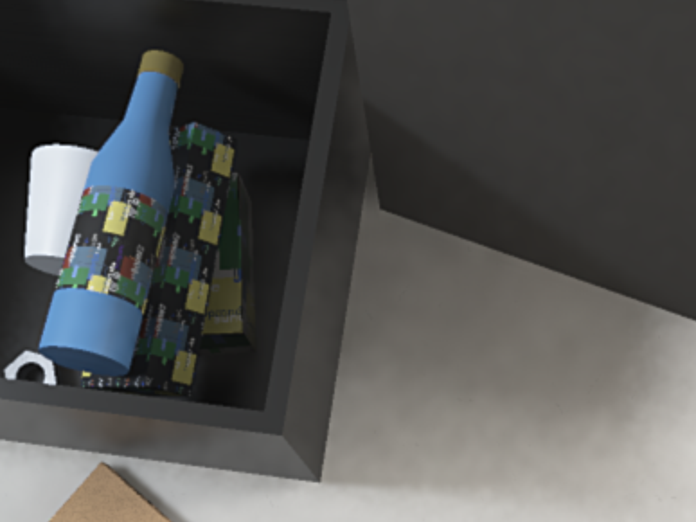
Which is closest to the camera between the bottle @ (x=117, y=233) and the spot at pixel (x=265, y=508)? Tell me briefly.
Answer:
Should be the bottle @ (x=117, y=233).
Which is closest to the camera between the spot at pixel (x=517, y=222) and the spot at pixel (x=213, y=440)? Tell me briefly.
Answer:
Should be the spot at pixel (x=213, y=440).
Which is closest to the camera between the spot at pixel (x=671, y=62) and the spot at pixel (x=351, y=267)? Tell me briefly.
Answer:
Should be the spot at pixel (x=671, y=62).
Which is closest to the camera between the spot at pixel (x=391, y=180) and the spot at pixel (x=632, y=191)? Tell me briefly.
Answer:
Should be the spot at pixel (x=632, y=191).
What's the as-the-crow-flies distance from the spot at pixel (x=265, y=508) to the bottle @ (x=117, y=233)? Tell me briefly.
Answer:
Close to 263 mm.
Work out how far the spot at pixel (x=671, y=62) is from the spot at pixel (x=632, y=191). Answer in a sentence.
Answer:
The distance is about 170 mm.
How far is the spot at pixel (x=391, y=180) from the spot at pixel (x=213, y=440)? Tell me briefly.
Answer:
Straight line: 259 mm.
